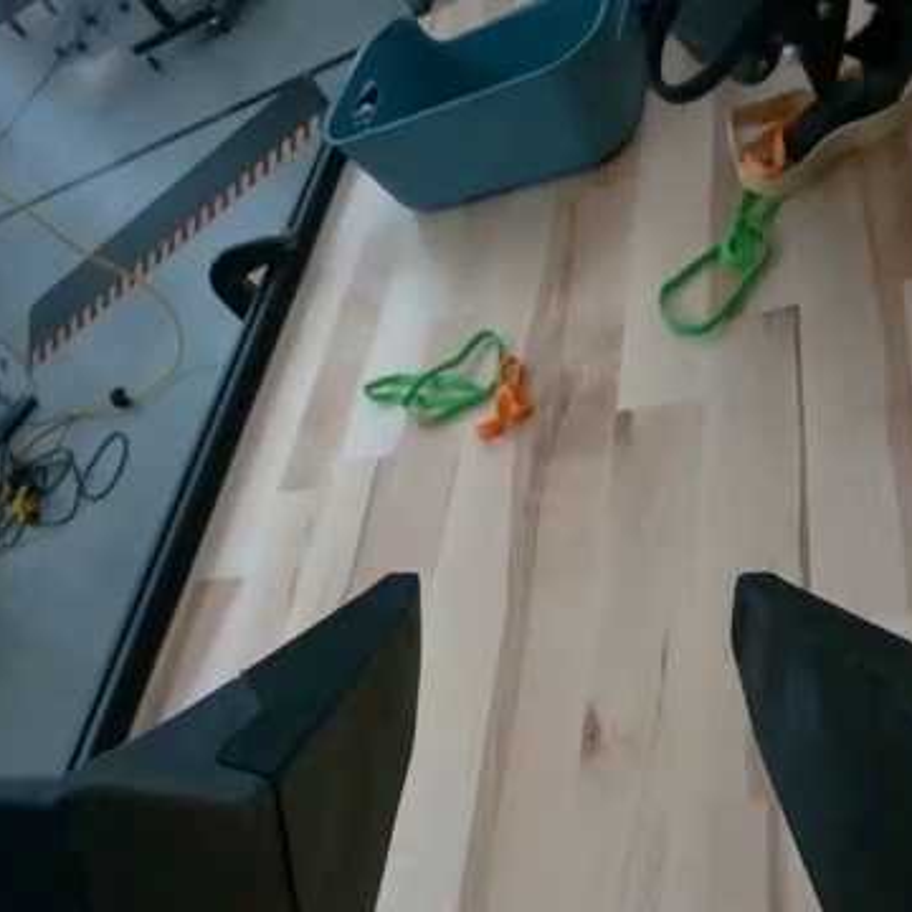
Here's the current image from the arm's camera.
Does the teal basket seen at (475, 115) lie left or right of the jaws?
Answer: left
80 cm forward along the gripper axis — would that still leave it short of the teal basket? True or false?
Answer: False
quick one: wrist camera frame, up or down for the fingers to point at the teal basket
Answer: up
